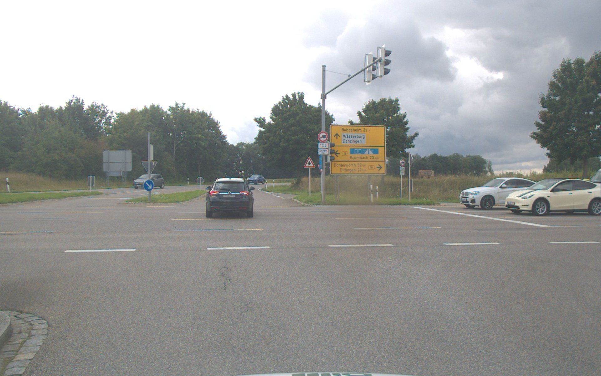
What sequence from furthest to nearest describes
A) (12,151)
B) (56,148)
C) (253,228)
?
(56,148), (253,228), (12,151)

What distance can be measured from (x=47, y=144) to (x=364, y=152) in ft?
126

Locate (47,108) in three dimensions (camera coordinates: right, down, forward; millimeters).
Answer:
(-35198, -9885, 68908)

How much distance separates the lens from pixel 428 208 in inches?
989

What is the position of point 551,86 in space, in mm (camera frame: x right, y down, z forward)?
(20860, -7980, 42822)

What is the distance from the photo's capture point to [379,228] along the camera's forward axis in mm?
15724

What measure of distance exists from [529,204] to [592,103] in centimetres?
2189

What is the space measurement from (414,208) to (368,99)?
25778 mm

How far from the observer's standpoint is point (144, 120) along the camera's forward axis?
214 ft

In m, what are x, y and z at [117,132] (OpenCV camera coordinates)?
(-24.80, -6.59, 66.74)

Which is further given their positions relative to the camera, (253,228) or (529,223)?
(529,223)

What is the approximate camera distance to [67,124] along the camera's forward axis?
64752 mm

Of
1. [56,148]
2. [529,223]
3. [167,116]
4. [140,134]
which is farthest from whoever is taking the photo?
[167,116]

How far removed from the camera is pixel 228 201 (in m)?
18.3

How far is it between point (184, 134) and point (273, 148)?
2468cm

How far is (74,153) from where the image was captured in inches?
2158

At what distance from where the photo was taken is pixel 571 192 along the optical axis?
898 inches

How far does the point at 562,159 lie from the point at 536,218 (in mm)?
27629

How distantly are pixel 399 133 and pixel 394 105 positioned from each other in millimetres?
2833

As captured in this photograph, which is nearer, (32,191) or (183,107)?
(32,191)

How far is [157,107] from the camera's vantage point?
262 feet

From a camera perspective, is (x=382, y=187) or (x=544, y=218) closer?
(x=544, y=218)

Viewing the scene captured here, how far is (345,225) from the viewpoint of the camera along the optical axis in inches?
655
